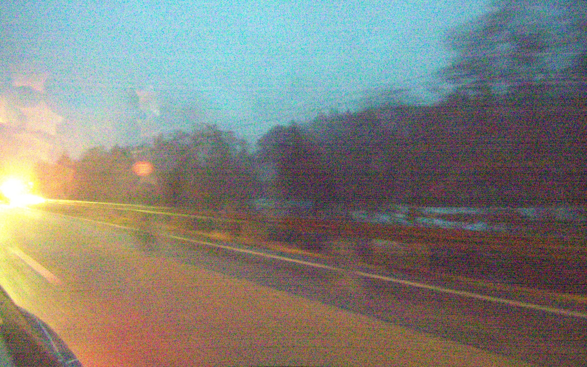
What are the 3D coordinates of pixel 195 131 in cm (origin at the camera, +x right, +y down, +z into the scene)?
(-1634, -865, 5310)

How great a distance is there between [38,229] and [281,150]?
25.3 meters

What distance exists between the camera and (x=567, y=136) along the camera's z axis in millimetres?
22089

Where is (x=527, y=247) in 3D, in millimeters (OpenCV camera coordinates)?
(3366, 886, 4300)

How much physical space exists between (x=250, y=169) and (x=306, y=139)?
82.3 ft

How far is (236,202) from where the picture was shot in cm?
3829

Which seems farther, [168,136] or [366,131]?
[168,136]

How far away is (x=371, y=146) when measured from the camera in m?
27.1

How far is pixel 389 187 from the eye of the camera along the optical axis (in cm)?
2863

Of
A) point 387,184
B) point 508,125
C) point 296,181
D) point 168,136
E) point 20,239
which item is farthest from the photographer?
point 168,136

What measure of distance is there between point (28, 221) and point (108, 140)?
6041mm

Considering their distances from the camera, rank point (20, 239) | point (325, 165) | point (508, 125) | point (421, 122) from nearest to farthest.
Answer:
point (20, 239) → point (508, 125) → point (421, 122) → point (325, 165)

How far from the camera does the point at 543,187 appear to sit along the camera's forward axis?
21.2m

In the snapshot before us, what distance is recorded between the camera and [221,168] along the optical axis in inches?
1998

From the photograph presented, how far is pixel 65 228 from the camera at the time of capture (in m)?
11.5

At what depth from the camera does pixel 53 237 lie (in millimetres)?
9247

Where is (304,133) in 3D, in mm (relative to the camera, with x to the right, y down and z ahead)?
(1628, -4924, 31402)

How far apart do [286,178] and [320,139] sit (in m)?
6.21

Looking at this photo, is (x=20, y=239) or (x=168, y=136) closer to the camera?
(x=20, y=239)

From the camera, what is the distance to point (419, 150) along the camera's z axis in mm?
24491

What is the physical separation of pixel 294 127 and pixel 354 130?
31.0ft

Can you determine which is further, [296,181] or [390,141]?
[296,181]

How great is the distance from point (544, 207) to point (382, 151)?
1137 centimetres
